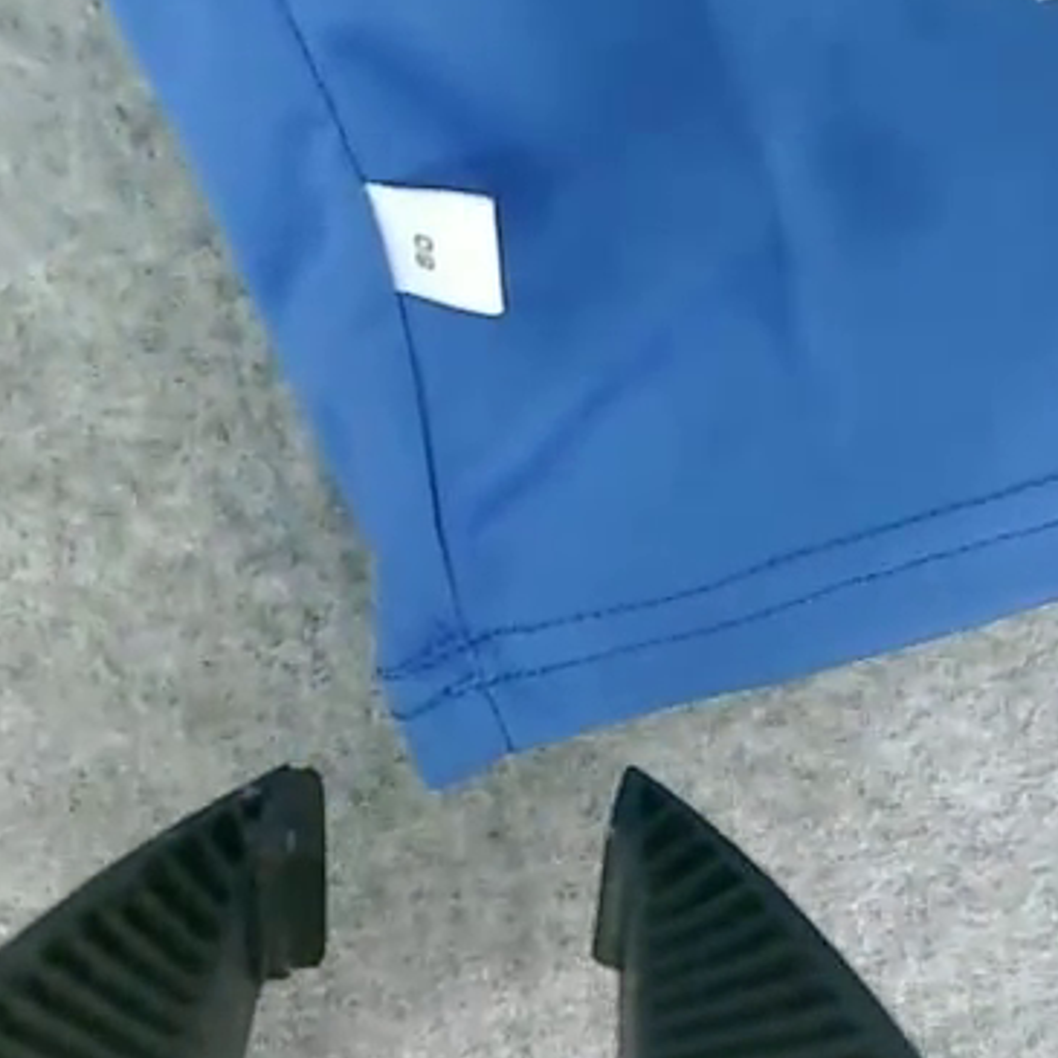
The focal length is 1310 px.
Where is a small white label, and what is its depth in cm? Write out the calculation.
Pixel: (436, 233)
Edges: (434, 189), (434, 302)
Span in the image = 302 − 189 = 113 px
True span ≈ 1.3 cm
Depth = focal length × true span / span in the image = 1310 × 1.3 / 113 = 15.1 cm
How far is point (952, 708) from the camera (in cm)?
21.1
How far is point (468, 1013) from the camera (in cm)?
23.9
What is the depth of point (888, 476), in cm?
17.2
